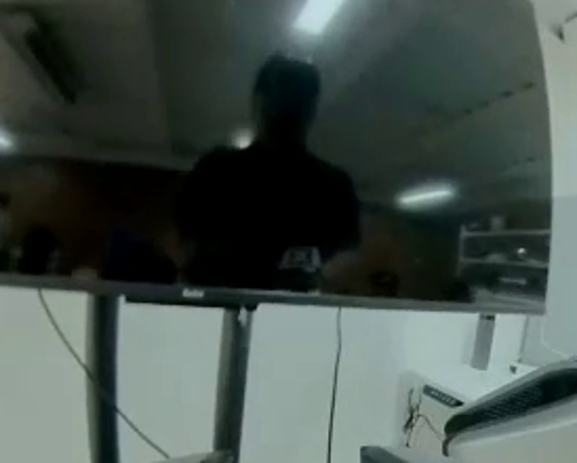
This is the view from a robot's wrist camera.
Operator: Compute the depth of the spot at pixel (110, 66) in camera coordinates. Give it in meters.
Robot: 0.332 m.
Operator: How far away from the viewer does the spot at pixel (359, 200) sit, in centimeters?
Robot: 39.5 cm.
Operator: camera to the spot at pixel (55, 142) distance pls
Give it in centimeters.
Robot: 30.9 cm.
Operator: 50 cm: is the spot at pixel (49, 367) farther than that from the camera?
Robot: Yes.
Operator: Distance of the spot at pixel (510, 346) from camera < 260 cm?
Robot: Yes.
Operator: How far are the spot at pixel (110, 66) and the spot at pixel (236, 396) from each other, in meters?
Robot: 0.494 m.
